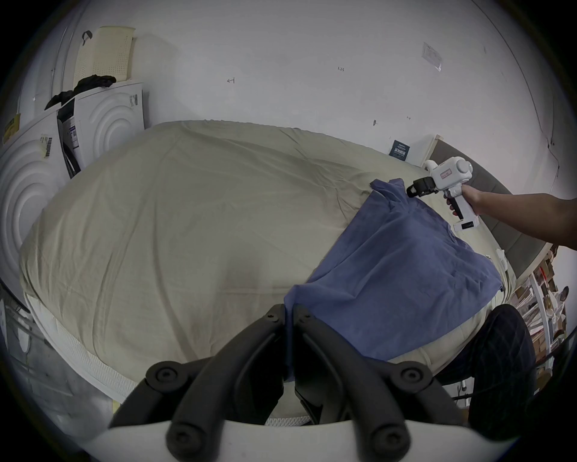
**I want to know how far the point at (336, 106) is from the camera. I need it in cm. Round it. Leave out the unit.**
89

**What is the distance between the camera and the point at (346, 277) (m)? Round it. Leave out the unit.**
0.21

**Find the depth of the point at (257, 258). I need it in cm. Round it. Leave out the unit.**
22

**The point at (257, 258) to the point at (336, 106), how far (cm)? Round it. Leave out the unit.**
113

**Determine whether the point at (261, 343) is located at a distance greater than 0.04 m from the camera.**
yes

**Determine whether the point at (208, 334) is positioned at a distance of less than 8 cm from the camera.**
no

